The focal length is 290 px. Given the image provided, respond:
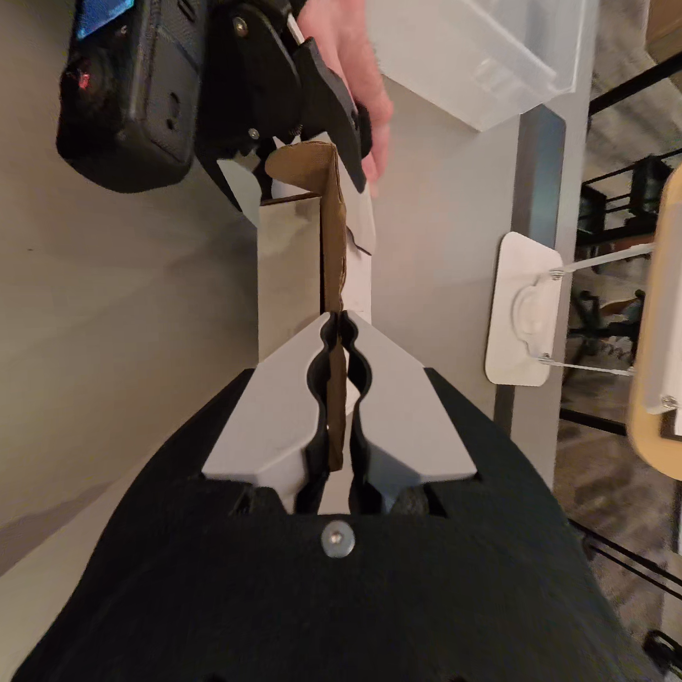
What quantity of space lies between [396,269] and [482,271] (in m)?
0.151

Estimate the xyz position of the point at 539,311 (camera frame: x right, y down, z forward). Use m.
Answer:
(0.315, -0.046, 0.454)

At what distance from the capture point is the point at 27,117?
7.51 inches

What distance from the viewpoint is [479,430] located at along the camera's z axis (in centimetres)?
7.4

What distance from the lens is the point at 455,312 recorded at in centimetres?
38.5

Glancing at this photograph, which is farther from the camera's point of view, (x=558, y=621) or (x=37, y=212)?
(x=37, y=212)

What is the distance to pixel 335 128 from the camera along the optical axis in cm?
14.9

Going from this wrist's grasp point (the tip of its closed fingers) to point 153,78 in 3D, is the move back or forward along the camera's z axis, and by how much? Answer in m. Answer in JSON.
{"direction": "back", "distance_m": 0.064}

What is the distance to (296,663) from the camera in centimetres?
3.7

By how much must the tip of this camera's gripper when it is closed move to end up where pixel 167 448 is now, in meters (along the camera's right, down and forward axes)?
(-0.042, 0.041, -0.084)

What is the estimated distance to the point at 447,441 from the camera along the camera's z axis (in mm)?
71

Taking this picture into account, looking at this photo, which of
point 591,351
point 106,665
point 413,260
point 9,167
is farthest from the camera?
point 591,351

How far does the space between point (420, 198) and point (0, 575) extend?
495mm

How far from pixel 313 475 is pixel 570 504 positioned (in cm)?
292.0

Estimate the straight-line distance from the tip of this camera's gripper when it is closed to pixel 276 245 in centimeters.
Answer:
7.2

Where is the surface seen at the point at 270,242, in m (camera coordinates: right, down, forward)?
(-0.046, -0.065, 0.188)

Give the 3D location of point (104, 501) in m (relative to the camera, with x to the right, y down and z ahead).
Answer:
(-0.185, 0.125, 0.224)

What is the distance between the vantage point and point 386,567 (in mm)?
46

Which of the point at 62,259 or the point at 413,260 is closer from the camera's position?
the point at 62,259

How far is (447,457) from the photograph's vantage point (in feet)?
0.221

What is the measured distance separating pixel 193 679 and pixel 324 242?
0.167 metres

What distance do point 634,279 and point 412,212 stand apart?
304.1 centimetres

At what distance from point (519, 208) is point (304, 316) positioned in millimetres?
428

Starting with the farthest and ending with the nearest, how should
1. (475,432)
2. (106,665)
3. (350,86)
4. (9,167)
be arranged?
(9,167), (350,86), (475,432), (106,665)

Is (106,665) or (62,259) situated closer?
(106,665)

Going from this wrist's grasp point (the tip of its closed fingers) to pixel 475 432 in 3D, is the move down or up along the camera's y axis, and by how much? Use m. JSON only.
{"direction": "down", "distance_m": 0.038}

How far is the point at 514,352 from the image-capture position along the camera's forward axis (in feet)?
1.453
